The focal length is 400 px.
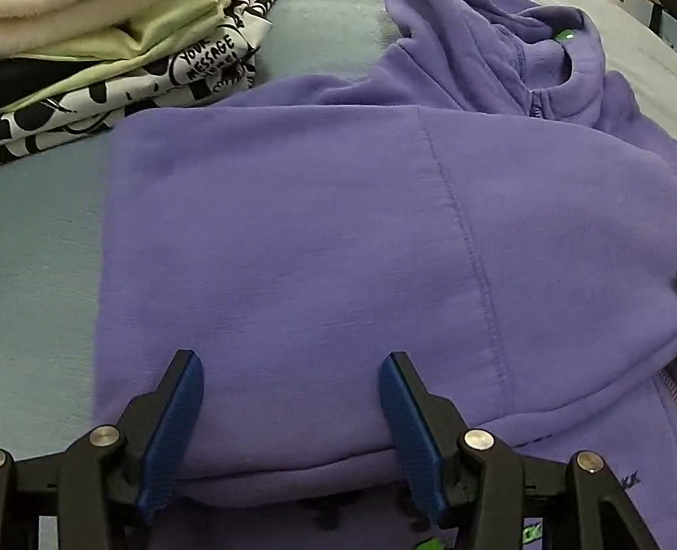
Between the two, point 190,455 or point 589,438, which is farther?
point 589,438

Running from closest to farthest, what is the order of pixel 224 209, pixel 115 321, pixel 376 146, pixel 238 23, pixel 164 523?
pixel 164 523
pixel 115 321
pixel 224 209
pixel 376 146
pixel 238 23

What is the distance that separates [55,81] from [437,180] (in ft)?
0.747

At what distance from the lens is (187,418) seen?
0.305ft

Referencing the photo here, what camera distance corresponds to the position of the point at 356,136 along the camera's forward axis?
17.8cm

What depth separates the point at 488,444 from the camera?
77 millimetres

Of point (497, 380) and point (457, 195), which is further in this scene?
point (457, 195)

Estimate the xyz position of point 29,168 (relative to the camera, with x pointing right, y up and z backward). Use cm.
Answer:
(-19.1, 6.7, -18.9)

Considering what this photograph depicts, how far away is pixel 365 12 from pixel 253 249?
298 millimetres

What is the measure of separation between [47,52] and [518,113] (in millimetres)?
293

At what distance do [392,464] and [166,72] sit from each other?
22.3cm

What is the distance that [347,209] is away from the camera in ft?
0.508

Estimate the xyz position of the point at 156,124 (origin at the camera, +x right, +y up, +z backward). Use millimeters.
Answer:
(-87, 73, -170)

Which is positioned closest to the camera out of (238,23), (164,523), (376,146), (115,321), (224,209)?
(164,523)

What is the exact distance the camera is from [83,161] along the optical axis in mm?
188

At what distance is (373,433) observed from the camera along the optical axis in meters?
0.106

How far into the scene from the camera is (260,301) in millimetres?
129

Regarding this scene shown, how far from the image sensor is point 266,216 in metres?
0.150

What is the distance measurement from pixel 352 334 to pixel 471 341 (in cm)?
4.1

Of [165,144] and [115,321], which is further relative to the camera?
[165,144]

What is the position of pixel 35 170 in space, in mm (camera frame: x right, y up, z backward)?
(-183, 64, -187)

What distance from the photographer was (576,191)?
17.1cm

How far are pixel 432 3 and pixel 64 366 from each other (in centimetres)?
29.9
